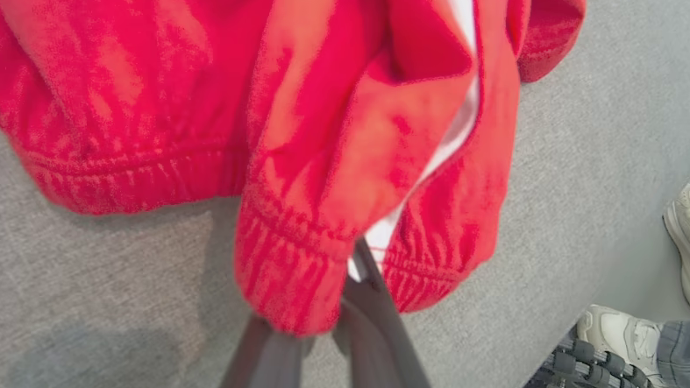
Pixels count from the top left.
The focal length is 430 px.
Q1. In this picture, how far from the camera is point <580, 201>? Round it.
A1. Approximately 9 inches.

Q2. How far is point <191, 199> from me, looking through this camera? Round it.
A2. Approximately 4 inches.

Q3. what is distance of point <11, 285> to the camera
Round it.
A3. Approximately 4 inches.

